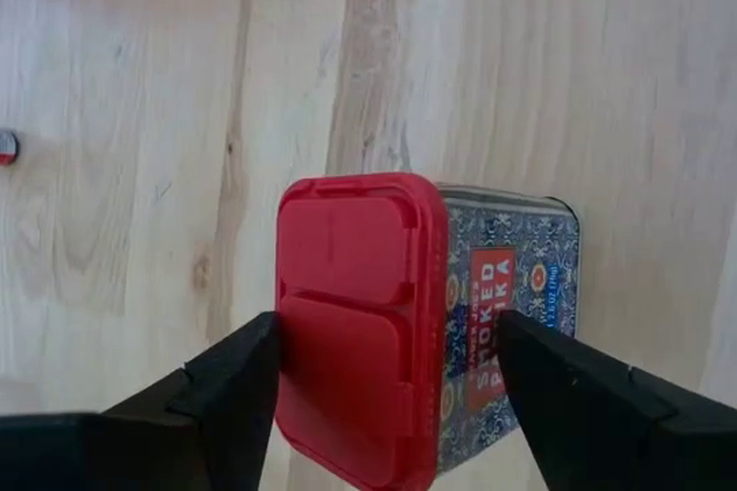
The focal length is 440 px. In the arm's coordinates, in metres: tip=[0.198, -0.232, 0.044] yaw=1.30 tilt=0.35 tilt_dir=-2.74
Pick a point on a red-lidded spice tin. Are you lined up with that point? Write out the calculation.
Red-lidded spice tin: at (422, 347)
Where the gripper would land: (391, 326)
Offset right in the picture ≈ 0.009 m
Offset up in the picture ≈ 0.004 m
Picture right, in the arm's axes = (cos(yaw), sin(yaw)) = (cos(1.30), sin(1.30)) = (0.267, 0.964)
Picture up, in the arm's axes = (-sin(yaw), cos(yaw)) = (-0.964, 0.267)
Move = offset right × picture right + offset up × picture up = 0.009 × (0.267, 0.964) + 0.004 × (-0.964, 0.267) = (-0.001, 0.010) m
Target = tip + move = (0.198, -0.232) + (-0.001, 0.010) = (0.197, -0.222) m
Length of the move = √((-0.001)² + 0.010²) = 0.010 m
Lined up (within 0.02 m)? 0.010 < 0.02, so yes
